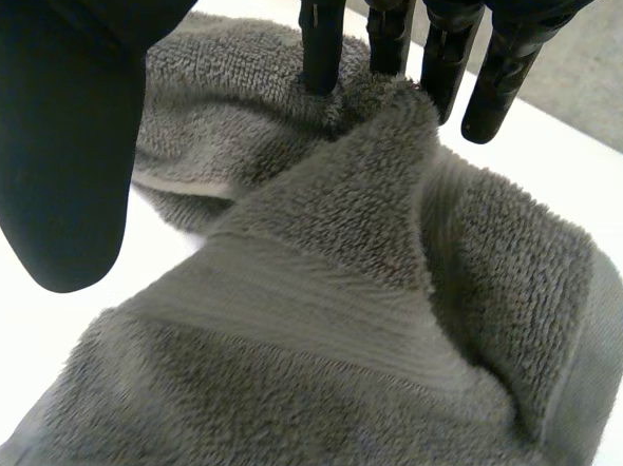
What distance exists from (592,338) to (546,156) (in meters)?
0.428

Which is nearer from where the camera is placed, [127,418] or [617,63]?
[127,418]

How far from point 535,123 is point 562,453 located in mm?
513

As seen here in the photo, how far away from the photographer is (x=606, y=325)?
140 mm

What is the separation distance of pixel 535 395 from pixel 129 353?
0.477 ft

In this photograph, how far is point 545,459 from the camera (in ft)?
0.511

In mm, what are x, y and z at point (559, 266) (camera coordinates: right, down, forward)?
(85, 11, 144)

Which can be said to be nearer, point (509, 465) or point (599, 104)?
point (509, 465)

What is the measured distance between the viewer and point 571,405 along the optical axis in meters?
0.145

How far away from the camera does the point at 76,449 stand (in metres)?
0.125

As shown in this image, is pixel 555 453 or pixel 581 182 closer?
pixel 555 453

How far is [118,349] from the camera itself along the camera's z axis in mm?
144

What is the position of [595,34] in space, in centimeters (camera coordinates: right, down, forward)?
(36.5, -25.7, 53.8)

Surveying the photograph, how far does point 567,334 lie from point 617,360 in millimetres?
19

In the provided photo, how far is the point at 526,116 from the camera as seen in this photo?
1.865ft

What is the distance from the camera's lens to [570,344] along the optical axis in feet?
0.459

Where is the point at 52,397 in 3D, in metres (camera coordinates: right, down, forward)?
(-0.085, 0.055, 0.134)

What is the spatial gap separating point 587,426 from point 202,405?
0.438ft

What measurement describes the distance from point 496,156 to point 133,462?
1.495ft

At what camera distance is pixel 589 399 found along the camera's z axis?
0.143 meters

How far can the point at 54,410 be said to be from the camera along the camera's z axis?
13.1 centimetres
